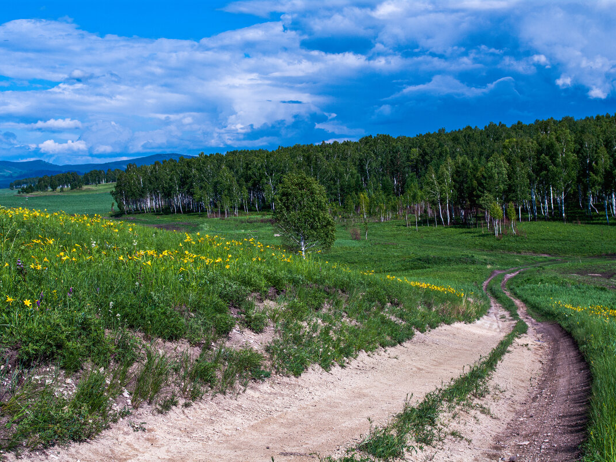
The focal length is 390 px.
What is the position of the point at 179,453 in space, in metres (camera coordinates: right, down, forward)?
(-1.53, 2.66, 4.69)

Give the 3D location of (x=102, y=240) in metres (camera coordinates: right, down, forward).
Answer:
(-5.62, 0.27, 10.83)

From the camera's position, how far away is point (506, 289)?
3451 centimetres

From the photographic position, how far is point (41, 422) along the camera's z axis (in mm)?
4293

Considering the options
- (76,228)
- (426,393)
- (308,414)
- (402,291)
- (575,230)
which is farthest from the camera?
(575,230)

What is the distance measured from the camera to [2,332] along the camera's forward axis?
518cm

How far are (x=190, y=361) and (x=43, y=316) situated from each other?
2.23 metres

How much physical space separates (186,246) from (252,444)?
7.16m

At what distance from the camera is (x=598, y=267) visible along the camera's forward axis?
4558cm

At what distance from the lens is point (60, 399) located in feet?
15.4

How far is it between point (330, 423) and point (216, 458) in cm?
198

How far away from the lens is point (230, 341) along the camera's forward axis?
7700 millimetres

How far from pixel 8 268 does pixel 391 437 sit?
266 inches

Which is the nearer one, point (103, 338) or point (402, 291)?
point (103, 338)

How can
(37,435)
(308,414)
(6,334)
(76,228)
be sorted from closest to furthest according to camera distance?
(37,435) < (6,334) < (308,414) < (76,228)

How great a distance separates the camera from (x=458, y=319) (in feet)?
55.8

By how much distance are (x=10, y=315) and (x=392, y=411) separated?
5927 millimetres

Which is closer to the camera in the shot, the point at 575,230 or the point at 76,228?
the point at 76,228

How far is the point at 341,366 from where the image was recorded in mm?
8554

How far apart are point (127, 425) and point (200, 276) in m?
3.91

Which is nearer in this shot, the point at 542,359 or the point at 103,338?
the point at 103,338

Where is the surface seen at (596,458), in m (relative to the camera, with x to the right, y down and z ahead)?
(3.46, 2.72, 4.49)

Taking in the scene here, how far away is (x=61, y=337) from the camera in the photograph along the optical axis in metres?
5.25
